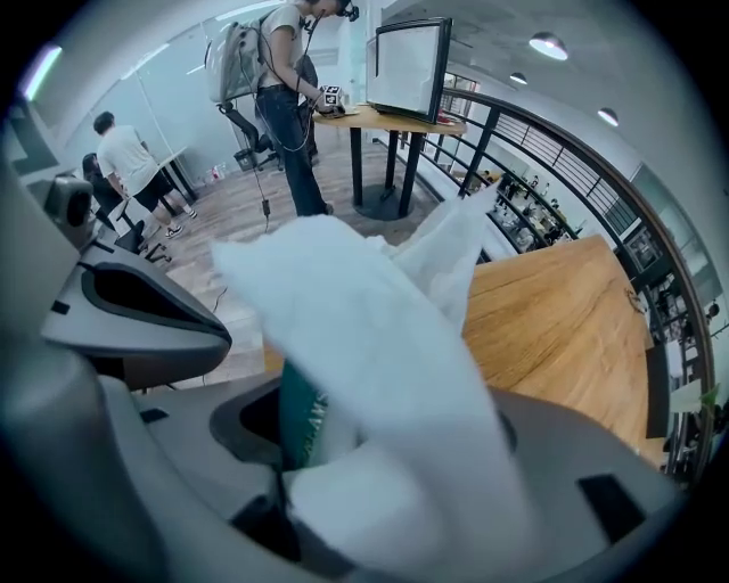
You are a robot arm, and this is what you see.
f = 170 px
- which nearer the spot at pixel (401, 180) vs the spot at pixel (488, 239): The spot at pixel (488, 239)
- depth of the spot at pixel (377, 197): 1.44 m
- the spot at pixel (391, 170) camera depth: 1.34 m
